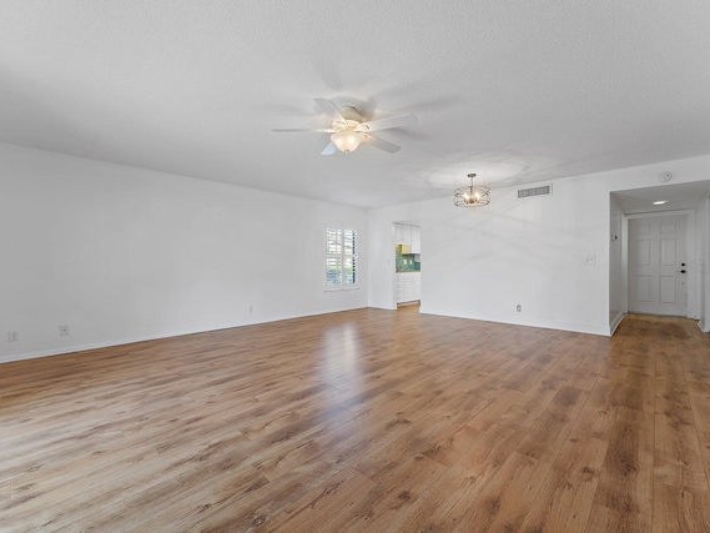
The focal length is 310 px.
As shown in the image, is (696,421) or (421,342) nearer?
(696,421)

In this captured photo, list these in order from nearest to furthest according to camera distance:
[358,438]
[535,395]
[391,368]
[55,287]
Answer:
[358,438] → [535,395] → [391,368] → [55,287]

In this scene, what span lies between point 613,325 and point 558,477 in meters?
4.76

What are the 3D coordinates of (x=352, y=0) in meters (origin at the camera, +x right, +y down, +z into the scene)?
(-0.01, -1.44, 1.69)

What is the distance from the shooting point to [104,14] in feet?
5.97

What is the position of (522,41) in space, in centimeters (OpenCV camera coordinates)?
(106, -142, 194)

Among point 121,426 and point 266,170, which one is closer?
point 121,426

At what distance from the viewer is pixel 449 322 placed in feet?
19.2

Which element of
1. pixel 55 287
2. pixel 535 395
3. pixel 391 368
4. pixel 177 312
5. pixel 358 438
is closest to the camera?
pixel 358 438

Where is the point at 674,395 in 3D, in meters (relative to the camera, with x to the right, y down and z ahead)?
(2.74, 1.10, 2.60)

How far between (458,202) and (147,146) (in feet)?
16.8

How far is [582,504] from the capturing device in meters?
1.43

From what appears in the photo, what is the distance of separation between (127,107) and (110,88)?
355mm

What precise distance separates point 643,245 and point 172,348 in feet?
30.6

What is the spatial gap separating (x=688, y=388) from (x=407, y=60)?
3683 mm

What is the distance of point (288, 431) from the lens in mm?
2138

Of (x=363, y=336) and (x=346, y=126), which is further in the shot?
(x=363, y=336)

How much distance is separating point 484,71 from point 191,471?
126 inches

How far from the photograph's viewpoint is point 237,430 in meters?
2.18

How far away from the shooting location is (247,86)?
2.52 meters

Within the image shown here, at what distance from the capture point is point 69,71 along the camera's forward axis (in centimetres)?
236

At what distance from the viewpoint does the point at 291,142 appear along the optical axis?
365 cm

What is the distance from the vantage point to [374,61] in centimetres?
216
